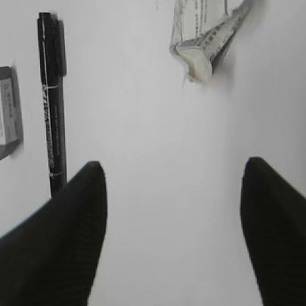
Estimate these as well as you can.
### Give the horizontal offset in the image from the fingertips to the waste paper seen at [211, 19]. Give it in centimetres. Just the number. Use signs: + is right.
+2.4

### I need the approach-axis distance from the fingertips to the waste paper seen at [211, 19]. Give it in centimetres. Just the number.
12.5

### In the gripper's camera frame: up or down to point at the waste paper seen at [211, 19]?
up

